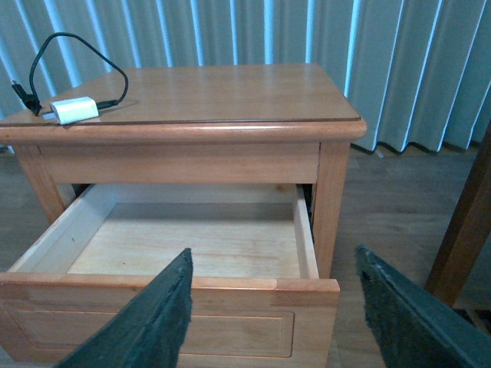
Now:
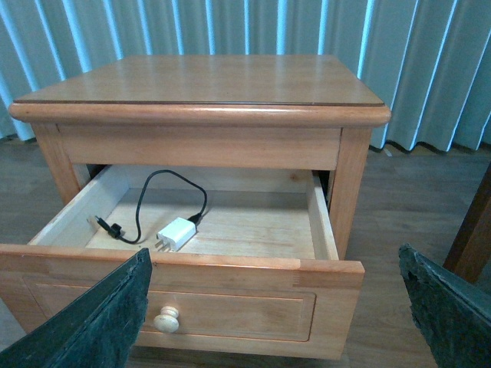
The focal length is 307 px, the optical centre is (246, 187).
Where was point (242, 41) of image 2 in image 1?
[230, 48]
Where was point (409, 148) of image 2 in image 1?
[400, 149]
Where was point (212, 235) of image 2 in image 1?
[197, 250]
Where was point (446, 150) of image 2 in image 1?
[436, 150]
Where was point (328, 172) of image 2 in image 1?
[311, 185]
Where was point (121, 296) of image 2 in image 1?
on the gripper
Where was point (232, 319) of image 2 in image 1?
[214, 338]
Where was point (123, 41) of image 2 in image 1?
[111, 52]
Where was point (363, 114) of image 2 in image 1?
[340, 129]
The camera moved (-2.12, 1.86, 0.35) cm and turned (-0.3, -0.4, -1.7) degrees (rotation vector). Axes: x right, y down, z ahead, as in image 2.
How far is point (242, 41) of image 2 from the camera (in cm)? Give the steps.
In image 1: (230, 48)
Lens distortion: small
Corrected for the turn = (230, 48) rotated by (0.3, 0.4, 1.7) degrees = (236, 46)
Shift in x = 236 - 242 = -6 px, too small to triangulate
Estimated depth ≈ 118.7 cm
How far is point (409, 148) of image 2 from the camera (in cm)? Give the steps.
In image 1: (400, 149)
Lens distortion: small
Corrected for the turn = (400, 149) rotated by (0.3, 0.4, 1.7) degrees = (404, 152)
Shift in x = 404 - 409 = -5 px, too small to triangulate
Estimated depth ≈ 143.7 cm
